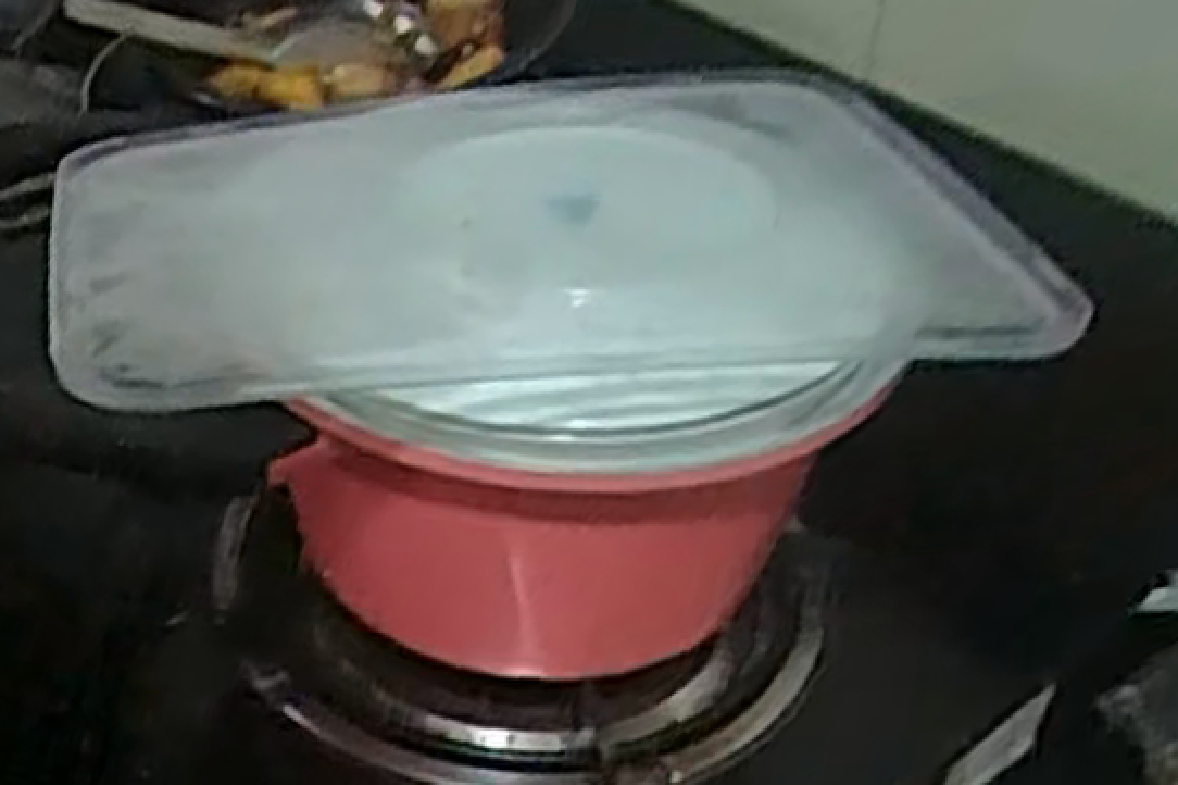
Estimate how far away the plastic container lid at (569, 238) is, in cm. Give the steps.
Endpoints: (49, 343), (1089, 297)
Actual size ~ 28.6 cm
Apparent size = sqrt((1089 - 49)**2 + (343 - 297)**2) = 1041 px
Focal length ~ 1670 px
Depth = focal length * actual size / apparent size = 1670 * 28.6 / 1041 = 45.9 cm
